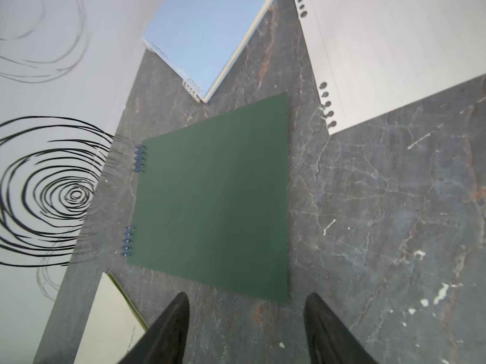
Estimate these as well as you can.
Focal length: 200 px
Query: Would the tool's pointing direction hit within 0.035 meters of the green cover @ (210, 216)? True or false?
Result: False.
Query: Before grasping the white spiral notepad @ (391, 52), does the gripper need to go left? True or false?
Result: False.
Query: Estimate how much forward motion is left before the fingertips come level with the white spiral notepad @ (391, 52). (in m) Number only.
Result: 0.128
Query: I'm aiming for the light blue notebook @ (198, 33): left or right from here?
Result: left
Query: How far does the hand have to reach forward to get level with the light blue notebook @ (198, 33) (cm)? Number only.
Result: 30.6
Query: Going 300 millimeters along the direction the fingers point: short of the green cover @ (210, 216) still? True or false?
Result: False.
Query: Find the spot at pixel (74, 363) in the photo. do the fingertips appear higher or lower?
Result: Higher.
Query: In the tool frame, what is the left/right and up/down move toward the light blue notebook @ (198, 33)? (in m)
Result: left 0.075; up 0.138
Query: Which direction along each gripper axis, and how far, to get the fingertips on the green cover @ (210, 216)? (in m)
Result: left 0.045; down 0.053; forward 0.137
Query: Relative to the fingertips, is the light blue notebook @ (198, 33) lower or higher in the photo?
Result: Higher.
